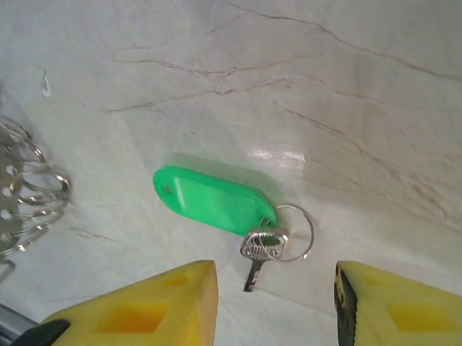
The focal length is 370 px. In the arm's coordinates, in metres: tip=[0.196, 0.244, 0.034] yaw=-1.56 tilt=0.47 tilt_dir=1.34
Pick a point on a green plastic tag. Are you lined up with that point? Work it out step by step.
Green plastic tag: pixel (213, 198)
Going straight down, the gripper lands at: (310, 229)
Error right in the image ~ -0.033 m
Error up in the image ~ 0.005 m
Image right, in the arm's axes = (cos(yaw), sin(yaw)) = (cos(-1.56), sin(-1.56)) = (0.011, -1.000)
Image up, in the arm's axes = (-sin(yaw), cos(yaw)) = (1.000, 0.011)
Move = error right * image right + error up * image up = -0.033 * (0.011, -1.000) + 0.005 * (1.000, 0.011) = (0.005, 0.033) m
Target = tip + move = (0.196, 0.244) + (0.005, 0.033) = (0.201, 0.277) m
Length of the move = sqrt(0.005**2 + 0.033**2) = 0.033 m
Lined up (within 0.02 m)? 0.033 >= 0.02, so no
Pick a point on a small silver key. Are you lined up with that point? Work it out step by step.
Small silver key: pixel (262, 250)
Going straight down, the gripper lands at: (310, 229)
Error right in the image ~ -0.014 m
Error up in the image ~ -0.009 m
Image right, in the arm's axes = (cos(yaw), sin(yaw)) = (cos(-1.56), sin(-1.56)) = (0.011, -1.000)
Image up, in the arm's axes = (-sin(yaw), cos(yaw)) = (1.000, 0.011)
Move = error right * image right + error up * image up = -0.014 * (0.011, -1.000) + (-0.009) * (1.000, 0.011) = (-0.009, 0.014) m
Target = tip + move = (0.196, 0.244) + (-0.009, 0.014) = (0.187, 0.258) m
Length of the move = sqrt((-0.009)**2 + 0.014**2) = 0.017 m
Lined up (within 0.02 m)? 0.017 < 0.02, so yes
